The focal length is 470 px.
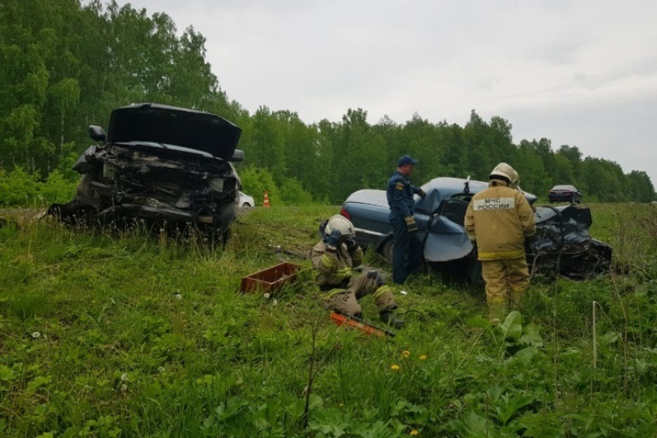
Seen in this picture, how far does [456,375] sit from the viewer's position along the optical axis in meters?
2.74

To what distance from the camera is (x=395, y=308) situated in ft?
14.7

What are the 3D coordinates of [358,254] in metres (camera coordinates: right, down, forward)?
(0.31, 0.37, 4.82)

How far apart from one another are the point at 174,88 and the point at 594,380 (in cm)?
2901

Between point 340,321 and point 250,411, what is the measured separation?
1779mm

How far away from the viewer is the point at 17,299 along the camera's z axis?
12.3ft

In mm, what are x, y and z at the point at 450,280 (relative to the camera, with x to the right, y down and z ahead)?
(1555, 780, 5953)

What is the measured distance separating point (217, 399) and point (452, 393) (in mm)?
1297

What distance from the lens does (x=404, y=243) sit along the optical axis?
239 inches

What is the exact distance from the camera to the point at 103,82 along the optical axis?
25.8 meters

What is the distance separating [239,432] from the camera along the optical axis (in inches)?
84.3

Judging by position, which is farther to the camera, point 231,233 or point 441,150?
point 441,150

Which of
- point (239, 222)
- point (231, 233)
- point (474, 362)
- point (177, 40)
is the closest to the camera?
point (474, 362)

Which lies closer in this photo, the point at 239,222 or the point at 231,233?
the point at 231,233

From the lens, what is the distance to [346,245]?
187 inches

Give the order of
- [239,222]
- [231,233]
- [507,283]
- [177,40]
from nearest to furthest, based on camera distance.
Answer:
[507,283], [231,233], [239,222], [177,40]

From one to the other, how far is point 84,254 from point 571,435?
16.9ft

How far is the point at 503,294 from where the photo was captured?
4711 millimetres

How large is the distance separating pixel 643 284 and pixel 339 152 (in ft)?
144

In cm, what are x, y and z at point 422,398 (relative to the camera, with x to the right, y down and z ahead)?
(52, 100, 261)

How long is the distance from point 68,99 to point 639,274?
23.6m

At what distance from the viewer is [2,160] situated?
2089 cm

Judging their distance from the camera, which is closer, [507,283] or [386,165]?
[507,283]
